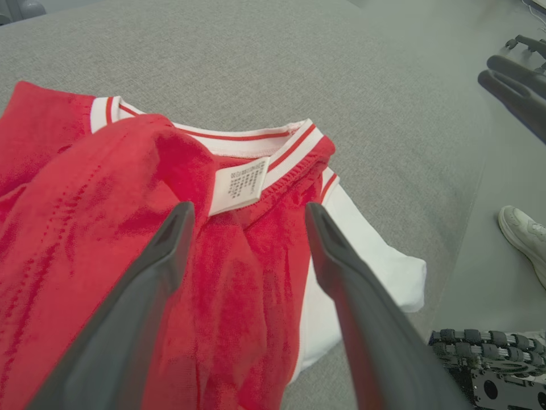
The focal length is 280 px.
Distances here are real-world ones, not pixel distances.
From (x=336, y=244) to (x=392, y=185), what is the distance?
19.0 centimetres

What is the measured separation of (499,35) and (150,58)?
8.335 feet

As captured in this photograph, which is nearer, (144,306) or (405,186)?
(144,306)

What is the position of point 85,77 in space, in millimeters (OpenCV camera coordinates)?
(-134, -92, 181)

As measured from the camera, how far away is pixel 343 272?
8.0 cm

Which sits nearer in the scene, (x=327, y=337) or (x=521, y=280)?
(x=327, y=337)

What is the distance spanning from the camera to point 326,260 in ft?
0.279

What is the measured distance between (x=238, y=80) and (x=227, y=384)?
0.229 metres

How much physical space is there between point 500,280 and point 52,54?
0.895 m

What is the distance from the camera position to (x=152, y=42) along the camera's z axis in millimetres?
232

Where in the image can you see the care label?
(239,185)

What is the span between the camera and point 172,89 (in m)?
0.213

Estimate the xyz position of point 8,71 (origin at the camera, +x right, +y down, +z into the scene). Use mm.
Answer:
(-181, -92, 162)

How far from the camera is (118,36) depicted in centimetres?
21.9

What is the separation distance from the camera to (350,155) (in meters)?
0.253

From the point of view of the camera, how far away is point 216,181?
0.151 metres

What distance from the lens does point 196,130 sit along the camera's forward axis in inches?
7.75
